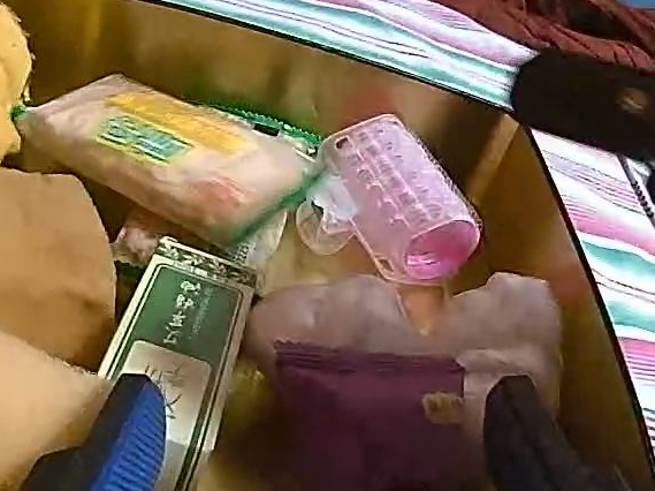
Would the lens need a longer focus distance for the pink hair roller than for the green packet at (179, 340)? yes
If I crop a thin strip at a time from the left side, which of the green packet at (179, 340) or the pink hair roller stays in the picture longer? the pink hair roller
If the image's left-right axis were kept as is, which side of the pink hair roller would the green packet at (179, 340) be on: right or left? left
